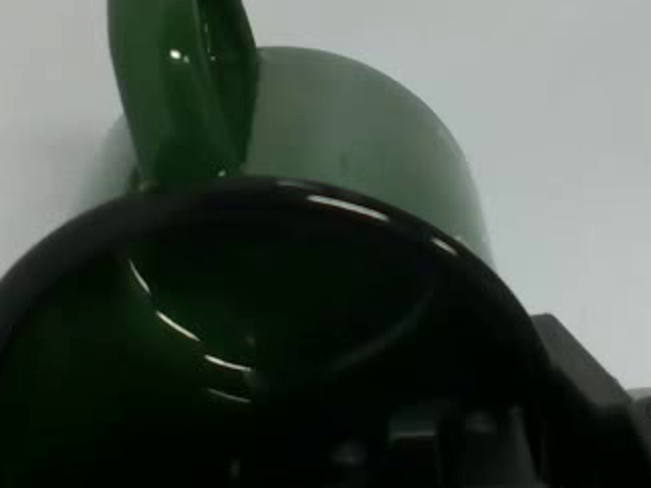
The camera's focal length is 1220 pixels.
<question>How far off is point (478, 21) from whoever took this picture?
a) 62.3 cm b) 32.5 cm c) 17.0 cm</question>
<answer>b</answer>
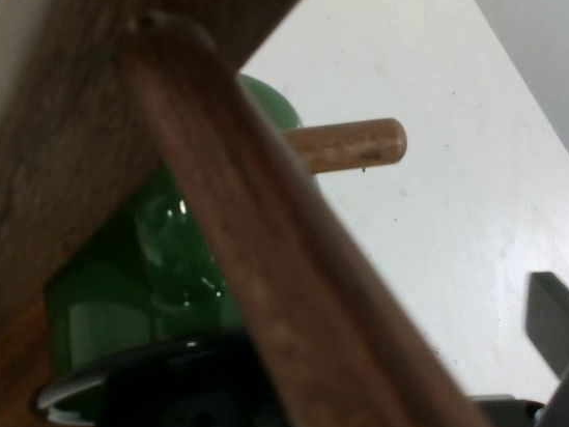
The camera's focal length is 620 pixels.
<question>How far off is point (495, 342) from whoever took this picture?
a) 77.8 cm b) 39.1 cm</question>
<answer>b</answer>
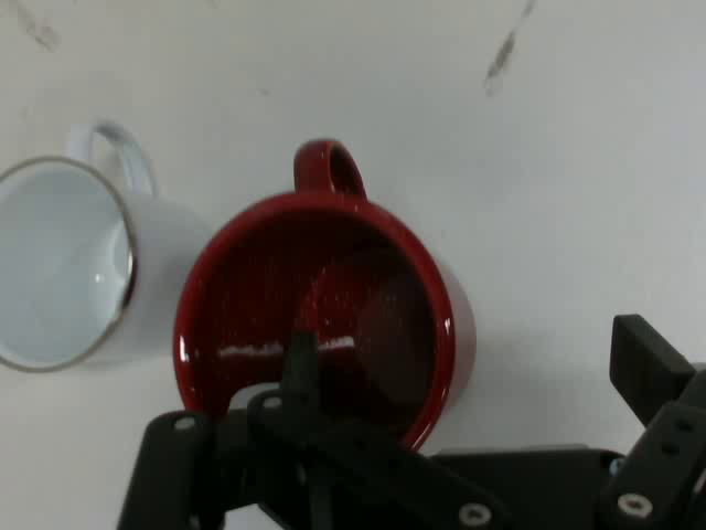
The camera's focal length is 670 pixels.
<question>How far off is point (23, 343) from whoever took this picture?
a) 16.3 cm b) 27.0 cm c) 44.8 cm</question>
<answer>b</answer>
